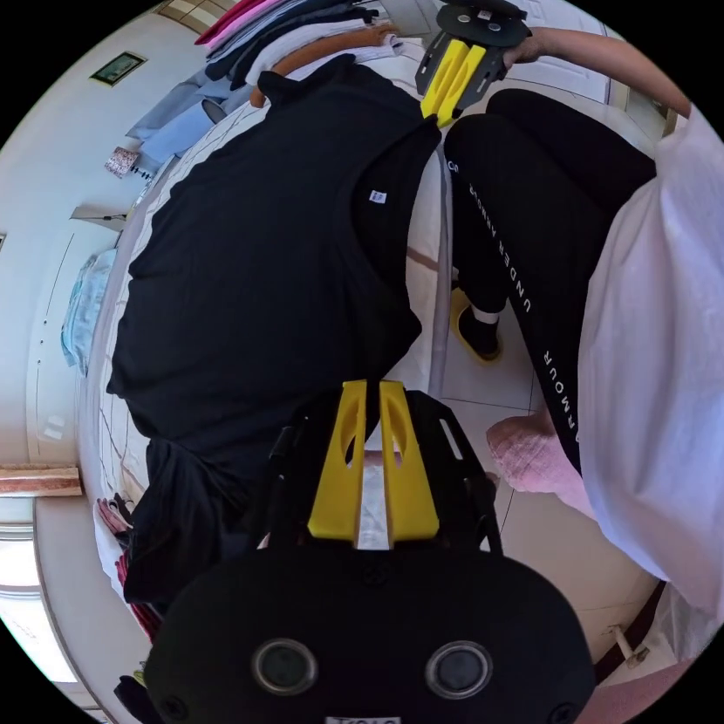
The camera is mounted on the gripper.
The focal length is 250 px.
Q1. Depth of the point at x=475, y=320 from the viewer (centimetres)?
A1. Approximately 56.6 cm

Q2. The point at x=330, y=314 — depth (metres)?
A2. Approximately 0.193 m

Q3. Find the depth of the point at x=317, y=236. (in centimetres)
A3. Approximately 19.8 cm

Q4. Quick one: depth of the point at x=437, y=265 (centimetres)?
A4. Approximately 22.8 cm

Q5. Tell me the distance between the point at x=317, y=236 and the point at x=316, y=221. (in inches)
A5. Approximately 0.7 in

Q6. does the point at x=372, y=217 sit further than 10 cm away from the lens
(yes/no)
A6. Yes

